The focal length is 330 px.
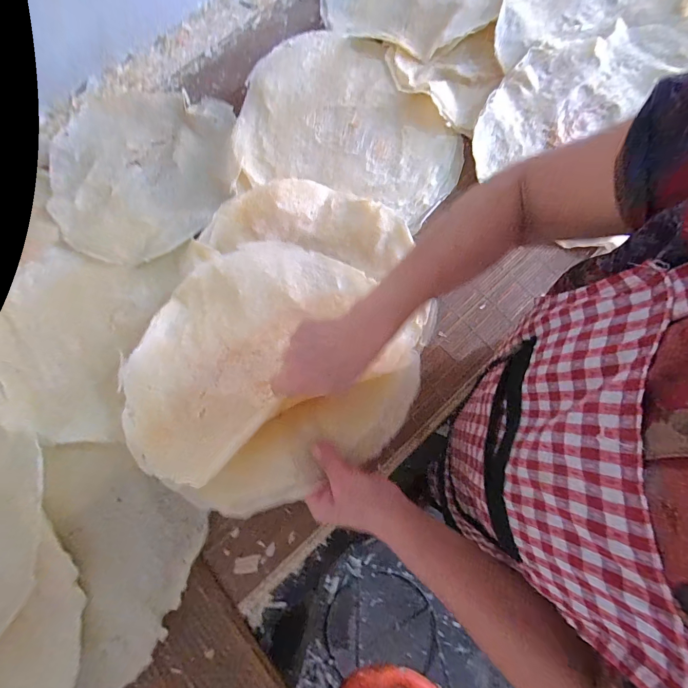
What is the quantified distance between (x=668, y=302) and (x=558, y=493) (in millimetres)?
131

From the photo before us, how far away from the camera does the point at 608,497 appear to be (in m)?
0.189

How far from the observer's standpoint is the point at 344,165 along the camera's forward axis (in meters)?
0.555

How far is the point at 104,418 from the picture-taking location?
16.92 inches

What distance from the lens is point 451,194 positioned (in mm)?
533

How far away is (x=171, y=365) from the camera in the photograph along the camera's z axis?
1.473 feet

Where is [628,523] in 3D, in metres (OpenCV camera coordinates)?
(0.152, 0.096, 0.178)

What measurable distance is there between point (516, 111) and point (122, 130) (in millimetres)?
670

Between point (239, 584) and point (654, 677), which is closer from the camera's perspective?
point (654, 677)

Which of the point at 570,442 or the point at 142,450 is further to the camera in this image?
the point at 142,450

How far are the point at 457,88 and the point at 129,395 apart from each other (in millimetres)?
713

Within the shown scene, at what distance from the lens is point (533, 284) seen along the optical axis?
48.5 cm

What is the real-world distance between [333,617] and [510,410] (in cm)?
110.9

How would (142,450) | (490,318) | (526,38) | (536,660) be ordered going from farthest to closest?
(526,38) > (490,318) > (142,450) > (536,660)

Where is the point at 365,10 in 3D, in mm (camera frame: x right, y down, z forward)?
(41, -638, 634)

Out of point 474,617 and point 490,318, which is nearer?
point 474,617

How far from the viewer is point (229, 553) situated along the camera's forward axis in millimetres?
405

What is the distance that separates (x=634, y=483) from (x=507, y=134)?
0.559m

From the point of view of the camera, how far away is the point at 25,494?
434 millimetres

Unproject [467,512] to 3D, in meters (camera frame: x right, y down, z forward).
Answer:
(0.133, 0.181, 0.357)

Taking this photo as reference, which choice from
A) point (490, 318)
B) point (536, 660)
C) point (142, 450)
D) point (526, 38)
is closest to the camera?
point (536, 660)

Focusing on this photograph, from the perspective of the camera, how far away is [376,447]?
34.9 cm

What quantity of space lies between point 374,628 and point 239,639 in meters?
0.879
